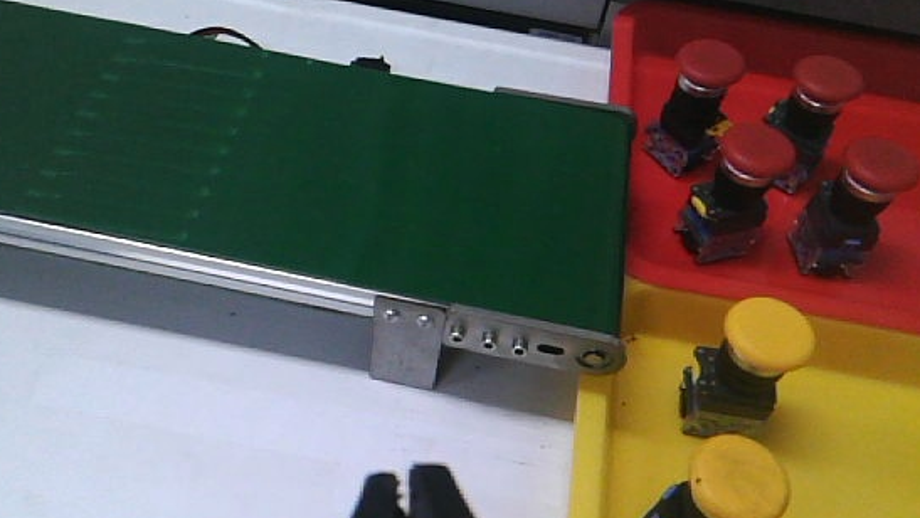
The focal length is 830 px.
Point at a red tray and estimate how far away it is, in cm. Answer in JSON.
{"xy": [897, 293], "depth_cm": 47.6}
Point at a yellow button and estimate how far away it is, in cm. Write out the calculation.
Location: (739, 486)
Edge pixels: (690, 481), (787, 481)
Size in the image = 787 − 690 = 97 px
Actual size ≈ 3.7 cm
Depth = focal length × actual size / size in the image = 830 × 3.7 / 97 = 31.7 cm
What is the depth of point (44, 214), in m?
0.383
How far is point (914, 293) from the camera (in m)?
0.476
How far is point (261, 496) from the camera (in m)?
0.385
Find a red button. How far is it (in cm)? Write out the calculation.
Location: (710, 63)
Edge pixels: (678, 63), (744, 63)
Size in the image = 744 − 678 = 66 px
Actual size ≈ 3.6 cm
Depth = focal length × actual size / size in the image = 830 × 3.6 / 66 = 45.3 cm
